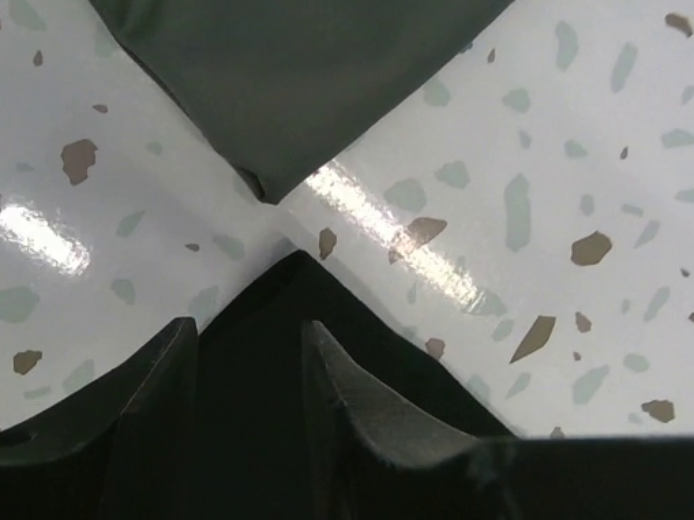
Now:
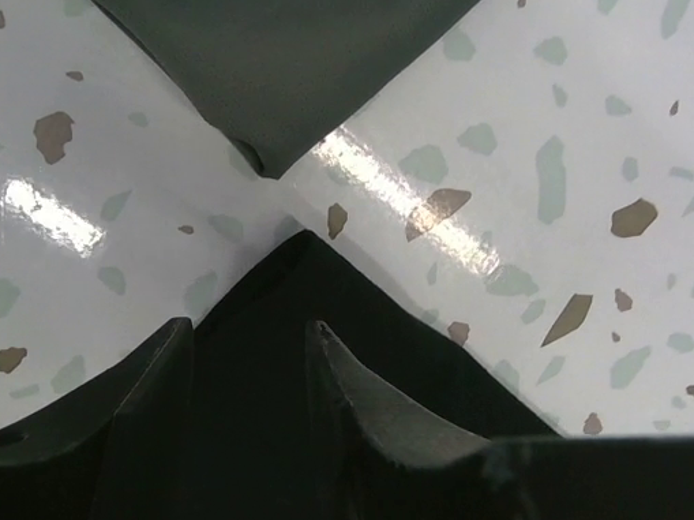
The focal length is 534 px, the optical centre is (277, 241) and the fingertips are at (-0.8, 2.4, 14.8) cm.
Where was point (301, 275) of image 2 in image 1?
[294, 290]
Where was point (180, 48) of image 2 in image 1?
[197, 89]
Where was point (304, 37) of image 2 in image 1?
[304, 83]
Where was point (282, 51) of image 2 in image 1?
[285, 93]
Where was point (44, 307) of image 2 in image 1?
[60, 314]
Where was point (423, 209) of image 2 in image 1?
[404, 235]
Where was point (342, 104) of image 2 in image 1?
[335, 140]
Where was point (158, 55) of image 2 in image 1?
[177, 93]
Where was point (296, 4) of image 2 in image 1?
[297, 55]
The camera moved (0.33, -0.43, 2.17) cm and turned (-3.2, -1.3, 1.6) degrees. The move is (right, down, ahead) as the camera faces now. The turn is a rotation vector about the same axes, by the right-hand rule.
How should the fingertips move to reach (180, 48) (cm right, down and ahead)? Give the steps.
Same point in image 1: (197, 89)
Lens distortion: small
Corrected for the turn = (197, 89) rotated by (3.2, 1.3, -1.6) degrees = (203, 59)
Shift in x = 203 - 180 = 23 px
Pixels from centre = 203 - 277 = -74 px
Depth = (focal length * move right - pixels from centre * move ahead) / shift = (534 * 0.33 - (-74) * 2.17) / 23 = (176.22 - (-160.58)) / 23 = 336.8 / 23 = 14.6 cm
Right of the camera = (x - centre x) * depth / focal length = (180 - 277) * 14.6 / 534 = -2.7 cm
Down from the camera = (y - centre y) * depth / focal length = (48 - 241) * 14.6 / 534 = -5.3 cm
From the fingertips = (right, down, depth) - fingertips = (-2.7, -5.3, 14.6) - (-0.8, 2.4, 14.8) = (-1.9, -7.7, -0.2) cm
If I closed now, would that point be between the fingertips? no
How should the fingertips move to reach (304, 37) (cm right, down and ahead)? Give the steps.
Same point in image 1: (304, 83)
Lens distortion: small
Corrected for the turn = (304, 83) rotated by (3.2, 1.3, -1.6) degrees = (312, 49)
Shift in y = 49 - 37 = 12 px
Pixels from centre = 49 - 241 = -192 px
Depth = (focal length * move down - pixels from centre * move ahead) / shift = (534 * (-0.43) - (-192) * 2.17) / 12 = (-229.62 - (-416.64)) / 12 = 187.02 / 12 = 15.6 cm
Right of the camera = (x - centre x) * depth / focal length = (304 - 277) * 15.6 / 534 = 0.8 cm
Down from the camera = (y - centre y) * depth / focal length = (37 - 241) * 15.6 / 534 = -6.0 cm
From the fingertips = (right, down, depth) - fingertips = (0.8, -6.0, 15.6) - (-0.8, 2.4, 14.8) = (1.6, -8.4, 0.8) cm
If I closed now, would that point be between the fingertips? no
